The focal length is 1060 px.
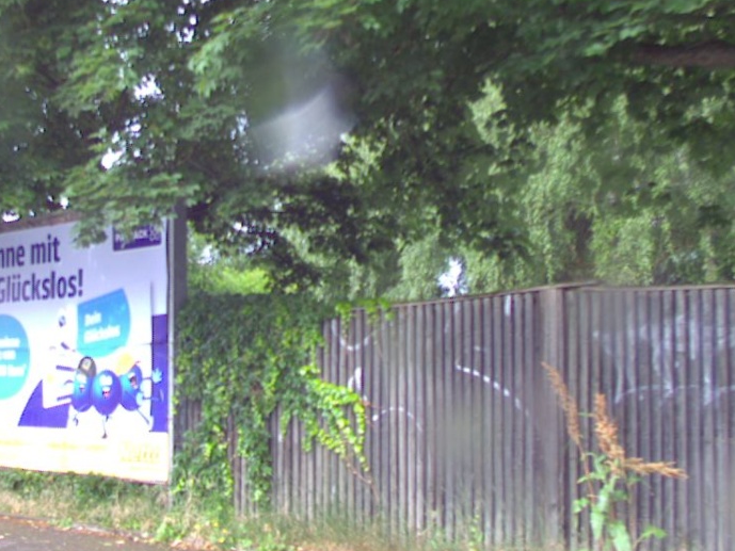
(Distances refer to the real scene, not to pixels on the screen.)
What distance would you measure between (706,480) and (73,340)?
5.97 metres

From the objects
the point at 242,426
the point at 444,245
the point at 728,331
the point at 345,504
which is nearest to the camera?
the point at 728,331

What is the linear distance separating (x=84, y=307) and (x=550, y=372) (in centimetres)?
479

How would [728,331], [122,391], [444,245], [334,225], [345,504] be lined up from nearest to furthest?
1. [728,331]
2. [345,504]
3. [122,391]
4. [444,245]
5. [334,225]

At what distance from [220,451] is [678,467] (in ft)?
12.6

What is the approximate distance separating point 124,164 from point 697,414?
15.0 feet

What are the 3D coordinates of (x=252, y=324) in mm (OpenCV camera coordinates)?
(-990, 410, 9091)

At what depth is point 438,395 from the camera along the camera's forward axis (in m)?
8.13

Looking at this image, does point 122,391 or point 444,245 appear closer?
point 122,391

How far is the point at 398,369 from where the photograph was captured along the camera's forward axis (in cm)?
841

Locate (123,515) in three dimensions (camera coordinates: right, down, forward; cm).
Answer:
(-225, 215, 951)

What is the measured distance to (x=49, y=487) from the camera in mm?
10171

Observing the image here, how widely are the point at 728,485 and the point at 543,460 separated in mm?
1199

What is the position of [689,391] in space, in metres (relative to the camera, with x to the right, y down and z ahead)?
(2.03, 0.74, 7.26)

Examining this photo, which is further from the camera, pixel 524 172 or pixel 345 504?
pixel 524 172

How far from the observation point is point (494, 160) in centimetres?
947

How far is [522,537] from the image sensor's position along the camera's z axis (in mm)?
7673

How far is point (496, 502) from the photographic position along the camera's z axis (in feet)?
25.8

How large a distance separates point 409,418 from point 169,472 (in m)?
2.45

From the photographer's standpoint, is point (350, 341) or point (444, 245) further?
point (444, 245)

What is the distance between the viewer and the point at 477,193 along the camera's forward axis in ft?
34.2

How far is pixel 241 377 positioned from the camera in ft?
29.8

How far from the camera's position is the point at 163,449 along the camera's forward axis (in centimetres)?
949
